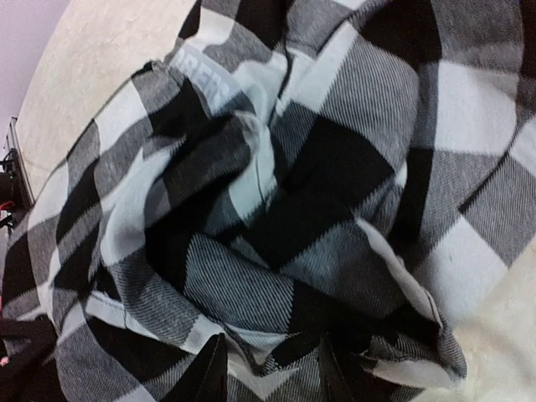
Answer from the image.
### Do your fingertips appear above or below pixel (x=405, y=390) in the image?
The fingertips appear above pixel (x=405, y=390) in the image.

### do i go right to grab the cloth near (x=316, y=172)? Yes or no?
Yes

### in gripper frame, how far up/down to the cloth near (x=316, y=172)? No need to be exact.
Shift 5 cm up.

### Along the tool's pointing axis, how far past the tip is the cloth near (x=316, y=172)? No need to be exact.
Looks like 5 cm.

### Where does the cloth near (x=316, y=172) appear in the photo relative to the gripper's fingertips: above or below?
In the photo, the cloth near (x=316, y=172) is above the gripper's fingertips.

